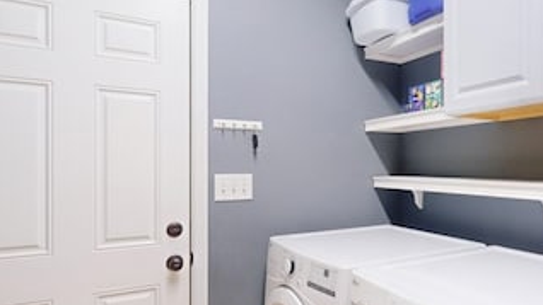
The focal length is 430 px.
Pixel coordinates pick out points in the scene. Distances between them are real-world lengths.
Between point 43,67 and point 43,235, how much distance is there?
598mm

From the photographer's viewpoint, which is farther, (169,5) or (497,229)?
(169,5)

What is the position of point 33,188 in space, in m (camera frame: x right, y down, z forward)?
(-0.79, 0.13, 1.76)

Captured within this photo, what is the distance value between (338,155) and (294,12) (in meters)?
0.72

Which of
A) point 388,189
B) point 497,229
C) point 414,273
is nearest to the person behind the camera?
point 414,273

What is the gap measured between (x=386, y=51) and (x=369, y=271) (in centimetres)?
128

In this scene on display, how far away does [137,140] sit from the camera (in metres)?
1.87

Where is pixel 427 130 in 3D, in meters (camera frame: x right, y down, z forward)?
(0.81, -0.11, 2.09)

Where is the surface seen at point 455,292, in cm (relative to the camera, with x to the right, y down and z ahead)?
(45, 34, 97)

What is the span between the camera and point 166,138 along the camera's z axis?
1.90 m

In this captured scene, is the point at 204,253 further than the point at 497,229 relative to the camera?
Yes

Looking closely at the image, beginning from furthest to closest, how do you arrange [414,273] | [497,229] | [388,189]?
1. [388,189]
2. [497,229]
3. [414,273]

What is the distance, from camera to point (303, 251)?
160cm

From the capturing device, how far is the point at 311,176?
82.9 inches

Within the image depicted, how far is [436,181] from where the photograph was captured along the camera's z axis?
1661mm

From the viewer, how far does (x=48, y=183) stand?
1.77 metres

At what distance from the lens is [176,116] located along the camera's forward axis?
1.92 m

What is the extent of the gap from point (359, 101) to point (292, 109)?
377 mm

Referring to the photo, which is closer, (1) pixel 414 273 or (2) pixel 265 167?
(1) pixel 414 273

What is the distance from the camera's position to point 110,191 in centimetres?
184

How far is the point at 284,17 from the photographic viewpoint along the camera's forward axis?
2.09 meters

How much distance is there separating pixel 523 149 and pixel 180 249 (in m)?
1.46

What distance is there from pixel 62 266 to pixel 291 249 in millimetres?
815
